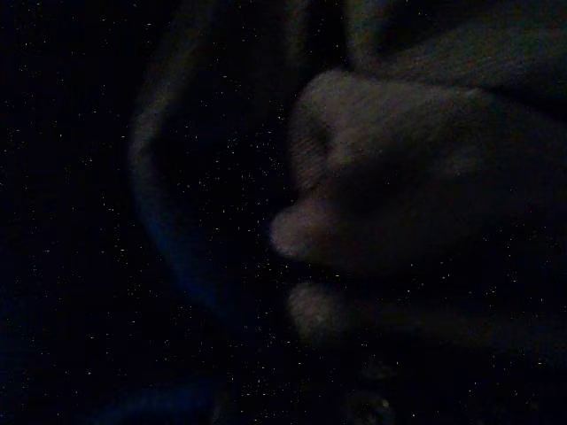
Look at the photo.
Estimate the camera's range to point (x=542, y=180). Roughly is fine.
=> about 6 cm
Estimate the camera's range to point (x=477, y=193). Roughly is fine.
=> about 6 cm
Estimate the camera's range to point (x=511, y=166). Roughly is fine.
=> about 6 cm
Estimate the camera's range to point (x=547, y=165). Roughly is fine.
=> about 6 cm
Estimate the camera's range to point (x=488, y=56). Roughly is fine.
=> about 6 cm
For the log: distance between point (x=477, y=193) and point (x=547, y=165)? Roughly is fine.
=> about 1 cm
